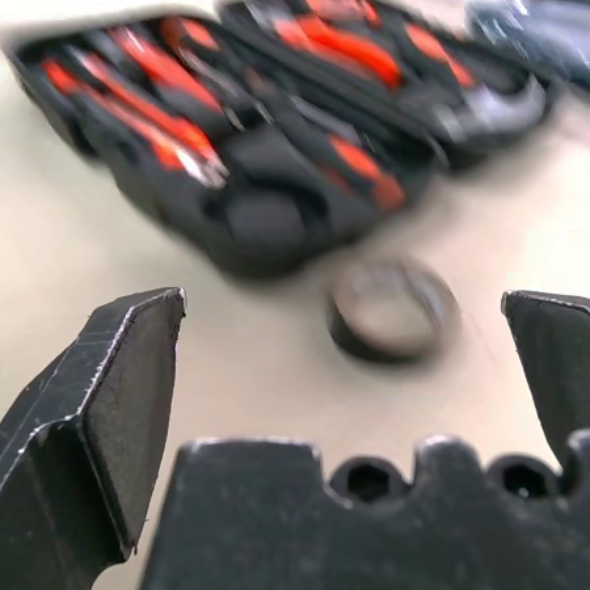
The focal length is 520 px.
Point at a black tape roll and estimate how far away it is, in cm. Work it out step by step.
Location: (391, 308)
Edges: (329, 312), (456, 312)
Size in pixels = 456 - 329 = 127 px
True size ≈ 5.2 cm
Distance = focal length × true size / size in pixels = 520 × 5.2 / 127 = 21.3 cm
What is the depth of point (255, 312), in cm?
20.8
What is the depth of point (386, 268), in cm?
22.3
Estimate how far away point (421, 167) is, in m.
0.27
